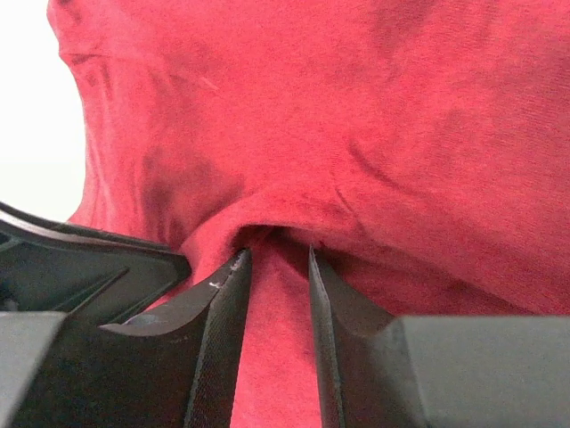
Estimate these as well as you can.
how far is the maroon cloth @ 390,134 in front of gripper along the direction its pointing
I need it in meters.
Approx. 0.017 m
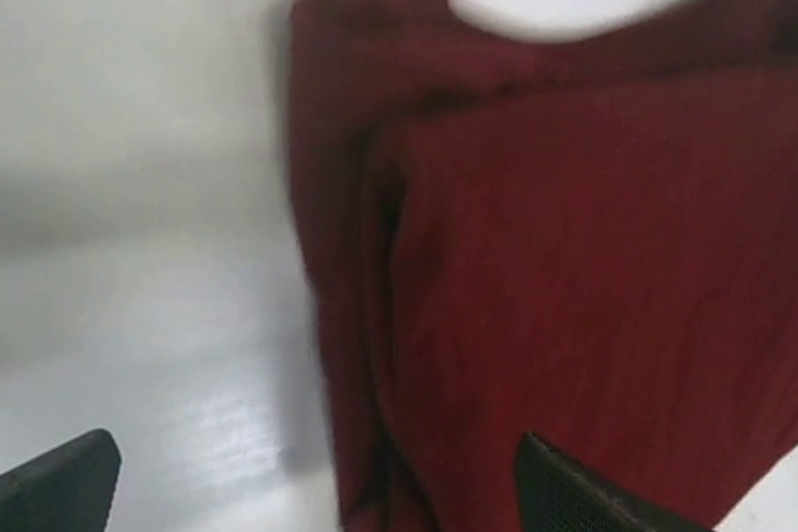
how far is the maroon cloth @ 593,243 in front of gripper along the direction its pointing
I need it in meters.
Approx. 0.084 m
